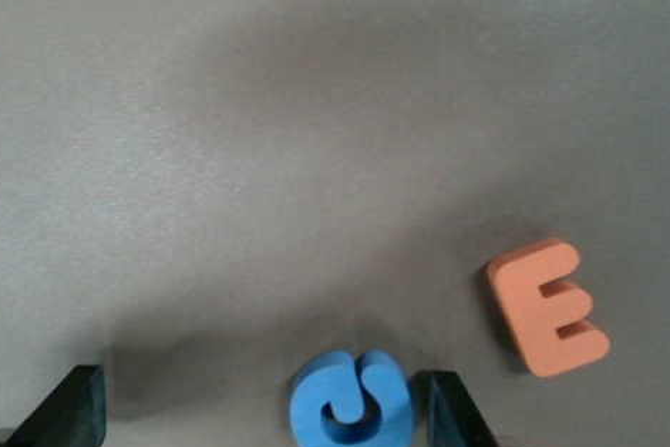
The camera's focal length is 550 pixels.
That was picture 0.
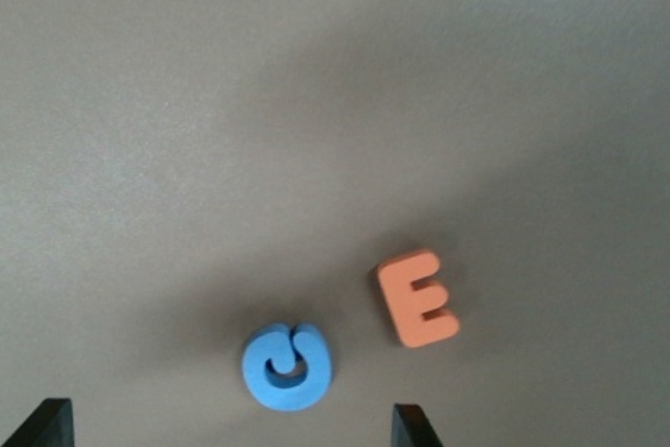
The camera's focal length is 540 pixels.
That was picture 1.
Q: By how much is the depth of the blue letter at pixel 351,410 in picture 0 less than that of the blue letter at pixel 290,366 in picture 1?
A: 5.5 centimetres
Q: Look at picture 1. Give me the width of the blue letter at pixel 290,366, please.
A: 3.3 centimetres
